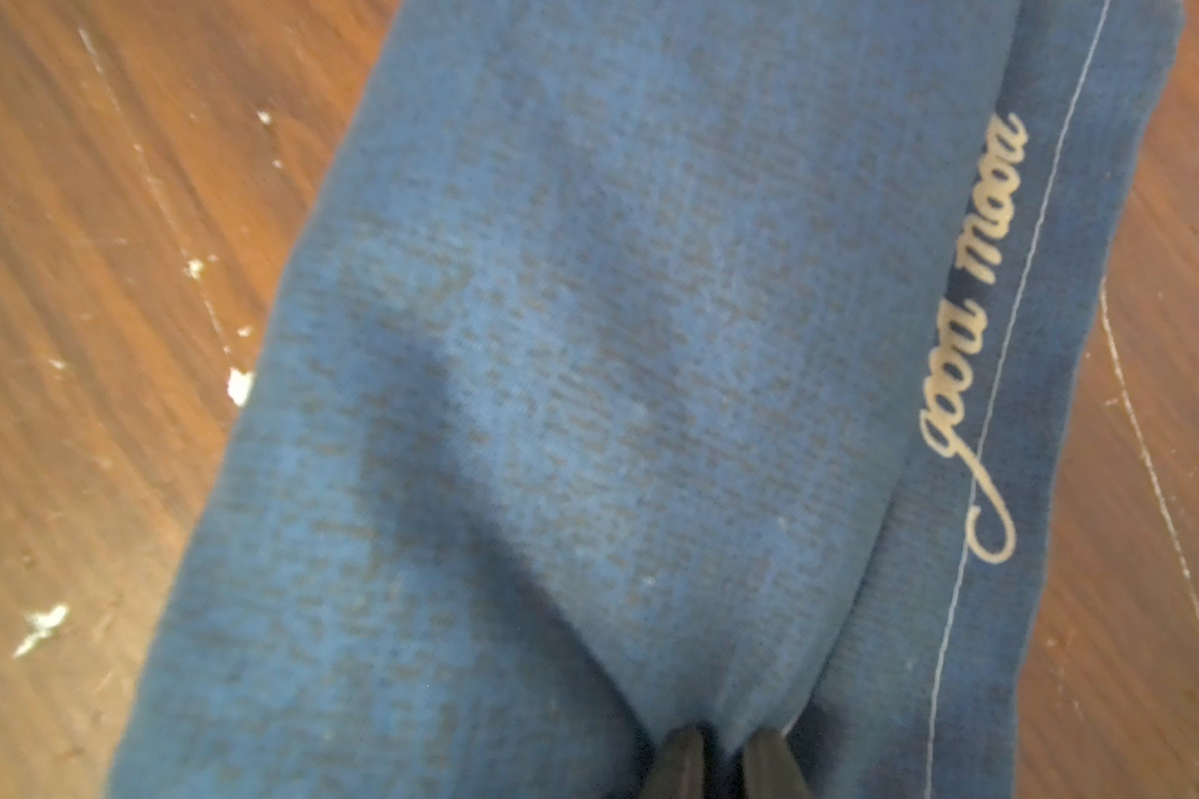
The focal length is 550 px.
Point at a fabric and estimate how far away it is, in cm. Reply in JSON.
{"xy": [604, 478], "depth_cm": 7.9}
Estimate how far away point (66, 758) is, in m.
0.10
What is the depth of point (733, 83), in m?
0.08
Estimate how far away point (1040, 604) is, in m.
0.12
